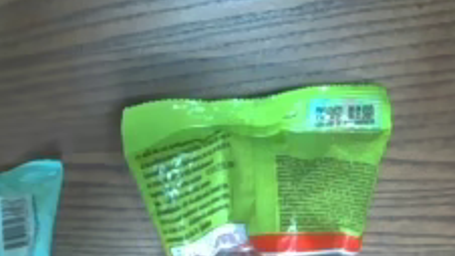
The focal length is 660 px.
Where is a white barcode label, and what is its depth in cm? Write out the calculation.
Pixel: (337, 113)
Edge pixels: (309, 114), (379, 114)
Size in pixels = 379 - 309 = 70 px
Actual size ≈ 3.9 cm
Depth = focal length * actual size / size in pixels = 660 * 3.9 / 70 = 36.8 cm
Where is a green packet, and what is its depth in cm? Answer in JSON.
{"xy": [256, 168], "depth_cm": 32.0}
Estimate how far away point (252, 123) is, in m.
0.33
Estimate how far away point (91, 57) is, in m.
0.34
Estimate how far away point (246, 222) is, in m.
0.32
